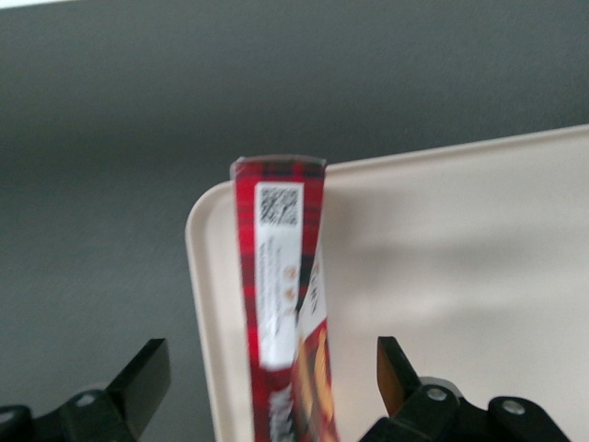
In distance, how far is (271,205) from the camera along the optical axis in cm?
14.2

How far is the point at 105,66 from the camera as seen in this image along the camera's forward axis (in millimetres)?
258

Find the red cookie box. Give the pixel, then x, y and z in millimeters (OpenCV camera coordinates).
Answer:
[281, 295], at (-6, 27, 141)

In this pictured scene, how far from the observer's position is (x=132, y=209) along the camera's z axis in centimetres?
25.5

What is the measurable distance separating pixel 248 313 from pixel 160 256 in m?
0.135

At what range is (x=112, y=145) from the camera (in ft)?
0.841

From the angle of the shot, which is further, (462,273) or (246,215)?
(462,273)

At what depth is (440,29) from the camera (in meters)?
0.255

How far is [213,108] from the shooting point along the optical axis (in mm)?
256

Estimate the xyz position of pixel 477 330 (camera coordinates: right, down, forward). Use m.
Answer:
(0.125, 0.073, 0.247)

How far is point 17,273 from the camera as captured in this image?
0.255 m

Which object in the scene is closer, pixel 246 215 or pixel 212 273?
pixel 246 215

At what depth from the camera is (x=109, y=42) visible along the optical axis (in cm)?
25.9

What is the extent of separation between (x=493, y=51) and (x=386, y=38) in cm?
7.7

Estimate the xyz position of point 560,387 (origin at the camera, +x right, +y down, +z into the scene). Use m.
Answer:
(0.181, 0.111, 0.245)

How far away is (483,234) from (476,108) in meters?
0.090

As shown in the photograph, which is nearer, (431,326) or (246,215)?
(246,215)

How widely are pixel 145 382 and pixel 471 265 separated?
216mm
